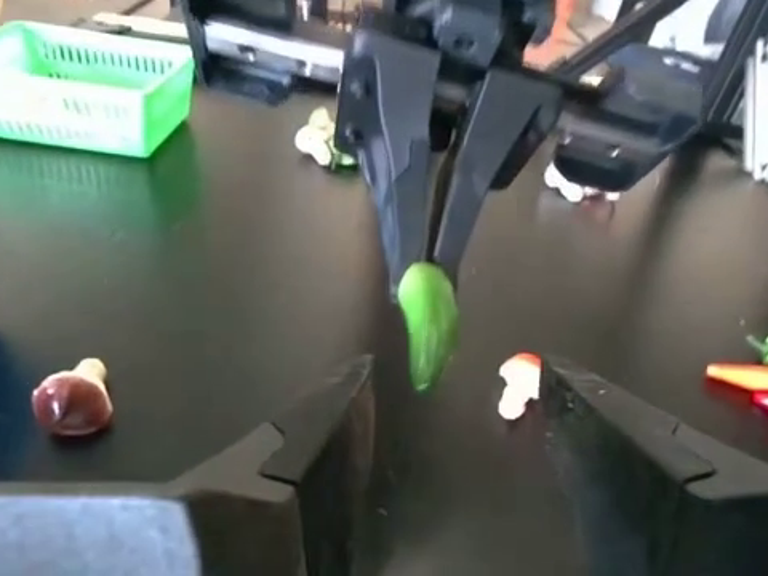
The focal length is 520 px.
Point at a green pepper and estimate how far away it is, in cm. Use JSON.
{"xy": [429, 304], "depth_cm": 14.1}
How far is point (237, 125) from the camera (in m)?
0.46
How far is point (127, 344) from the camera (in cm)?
25.8
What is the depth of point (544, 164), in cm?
49.9
